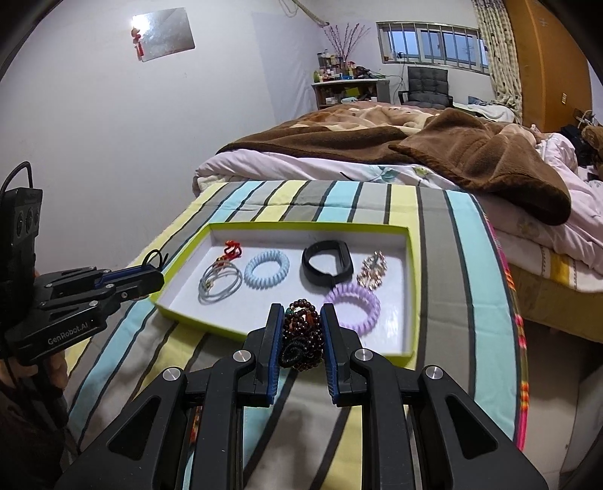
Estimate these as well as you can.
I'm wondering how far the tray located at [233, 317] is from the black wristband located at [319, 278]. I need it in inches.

3.9

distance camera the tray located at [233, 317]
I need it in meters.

0.232

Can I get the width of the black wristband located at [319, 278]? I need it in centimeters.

5.1

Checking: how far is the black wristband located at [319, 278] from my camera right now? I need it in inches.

9.3

